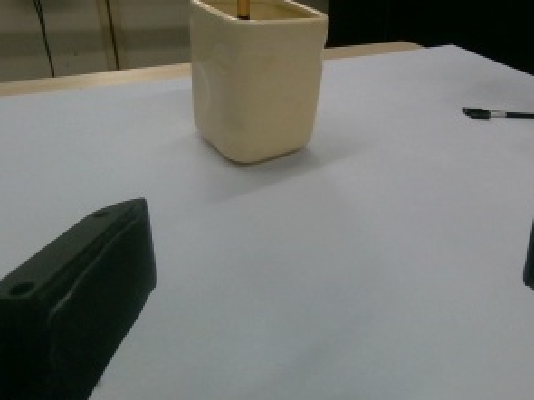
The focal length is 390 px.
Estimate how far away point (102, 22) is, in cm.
130.7
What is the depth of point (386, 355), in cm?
19.0
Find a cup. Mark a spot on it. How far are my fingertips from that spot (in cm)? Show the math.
Where the fingertips would meet: at (334, 212), depth ≈ 11.4 cm
Cup: at (257, 78), depth ≈ 26.5 cm
Ahead = object depth - fingertip depth = 26.5 - 11.4 = 15.1 cm
Right of the fingertips ≈ -3.9 cm
Down from the fingertips ≈ -8.0 cm
Total distance = √(ahead² + right² + down²) = √(15.1² + (-3.9)² + (-8.0)²) = 17.5 cm
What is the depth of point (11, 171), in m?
0.28
